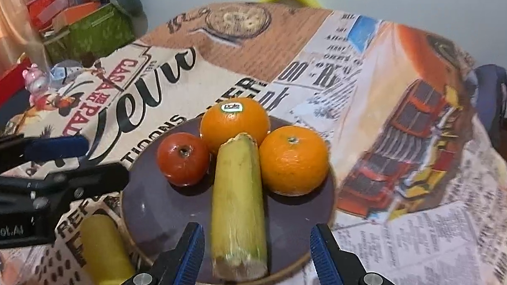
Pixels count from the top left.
After the red fruit at (x=182, y=155) and the small orange at (x=294, y=155) trade places, the small orange at (x=294, y=155) ends up on which side of where it started in the image, left or right?
=> left
Suppose the image is mirrored so that its left and right trade places. Is the purple plate at (x=157, y=208) then on the right or left side?
=> right
Pushed sideways the short way to the frame's border, which border does the purple plate at (x=157, y=208) hit, right or left?
=> left
Sorting by position in the frame with the lowest in the image listed first, which of the corn cob or the red fruit at (x=182, y=155) comes first?
=> the corn cob
Turned a quarter turn clockwise, would the red fruit at (x=182, y=155) sit above the small orange at (x=294, y=155) in the picture?
=> yes
